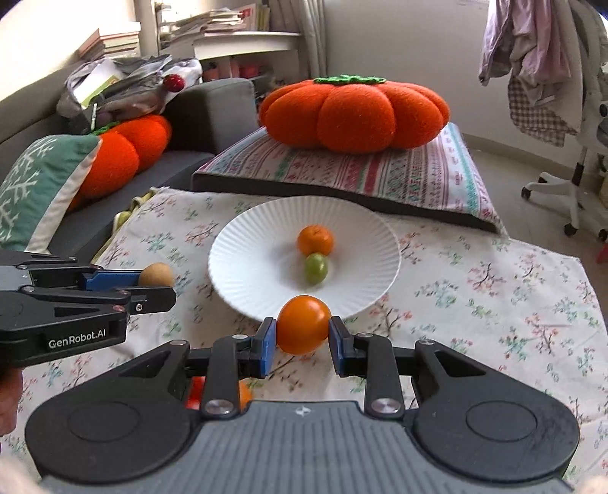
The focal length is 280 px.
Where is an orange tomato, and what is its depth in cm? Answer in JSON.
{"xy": [303, 321], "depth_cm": 13.8}
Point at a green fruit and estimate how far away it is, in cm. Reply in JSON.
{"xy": [315, 266], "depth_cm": 30.7}
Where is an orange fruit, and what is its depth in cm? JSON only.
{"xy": [315, 239], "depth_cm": 32.2}
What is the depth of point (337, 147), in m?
0.420
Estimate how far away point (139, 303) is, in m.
0.152
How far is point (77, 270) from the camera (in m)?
0.151
